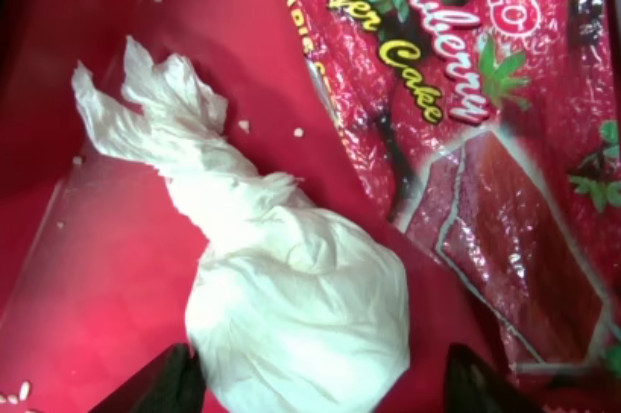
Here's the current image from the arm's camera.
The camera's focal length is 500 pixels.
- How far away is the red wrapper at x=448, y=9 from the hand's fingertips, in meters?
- 0.071 m
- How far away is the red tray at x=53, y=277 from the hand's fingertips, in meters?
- 0.065 m
